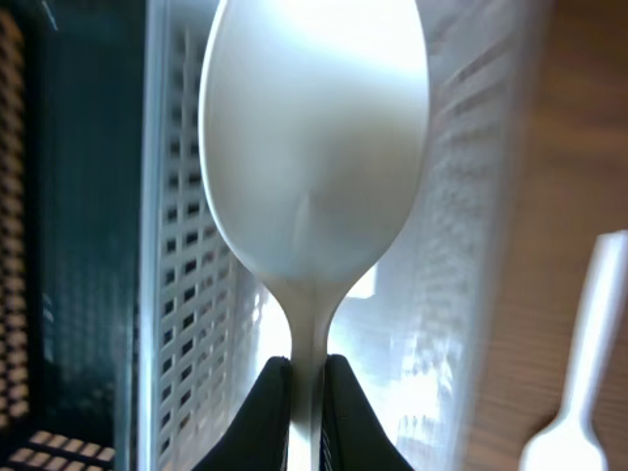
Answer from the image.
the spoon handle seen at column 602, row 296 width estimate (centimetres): 2
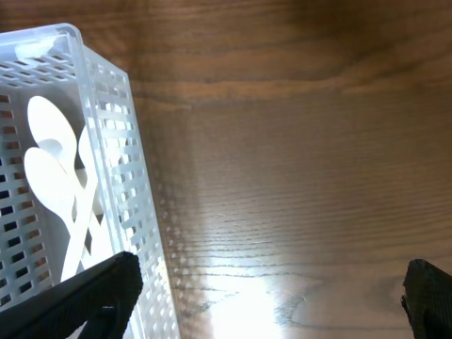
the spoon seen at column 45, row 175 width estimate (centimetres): 3
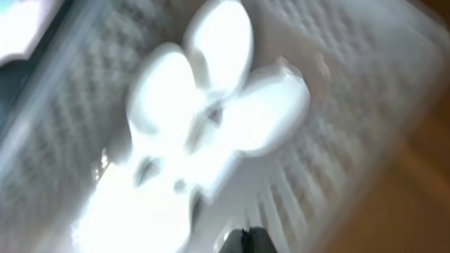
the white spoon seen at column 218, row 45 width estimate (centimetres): 4
